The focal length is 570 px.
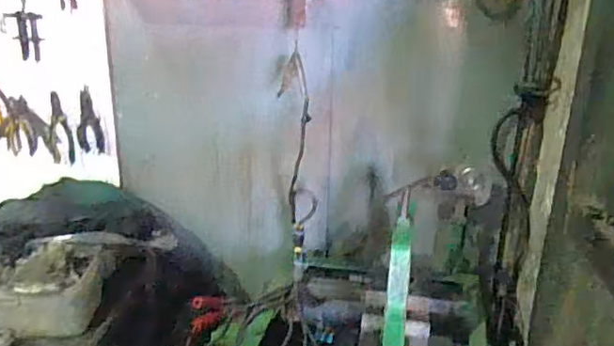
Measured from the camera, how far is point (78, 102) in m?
1.417

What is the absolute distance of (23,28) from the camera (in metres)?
1.344

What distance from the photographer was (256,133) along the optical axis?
1.435m

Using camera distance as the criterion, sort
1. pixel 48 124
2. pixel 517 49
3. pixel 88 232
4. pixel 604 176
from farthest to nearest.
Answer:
1. pixel 48 124
2. pixel 517 49
3. pixel 88 232
4. pixel 604 176

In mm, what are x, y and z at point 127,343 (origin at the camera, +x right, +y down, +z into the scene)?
(-389, 370, 1230)

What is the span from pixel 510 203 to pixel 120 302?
945 millimetres

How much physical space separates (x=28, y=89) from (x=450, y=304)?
3.753 feet

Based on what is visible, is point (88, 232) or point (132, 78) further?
point (132, 78)

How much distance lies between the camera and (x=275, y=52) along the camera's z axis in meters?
1.343

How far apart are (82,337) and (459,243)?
864 mm

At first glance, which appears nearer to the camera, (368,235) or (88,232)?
(88,232)

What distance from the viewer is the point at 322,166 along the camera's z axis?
1448mm

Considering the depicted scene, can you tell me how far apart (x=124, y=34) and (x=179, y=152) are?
32.0 cm

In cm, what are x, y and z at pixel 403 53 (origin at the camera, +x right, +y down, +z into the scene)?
(23.2, -28.8, 136.4)

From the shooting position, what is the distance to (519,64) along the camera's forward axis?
1.308m

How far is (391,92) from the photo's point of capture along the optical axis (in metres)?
1.398

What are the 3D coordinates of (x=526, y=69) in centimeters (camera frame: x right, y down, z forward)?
(50.2, -23.8, 130.2)

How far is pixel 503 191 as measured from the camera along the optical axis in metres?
1.385

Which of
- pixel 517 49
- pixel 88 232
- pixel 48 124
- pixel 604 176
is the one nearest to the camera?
pixel 604 176

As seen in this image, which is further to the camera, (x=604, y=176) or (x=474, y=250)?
(x=474, y=250)

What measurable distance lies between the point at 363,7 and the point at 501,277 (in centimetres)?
78.6

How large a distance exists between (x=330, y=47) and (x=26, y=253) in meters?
0.803

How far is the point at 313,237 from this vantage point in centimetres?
148.0
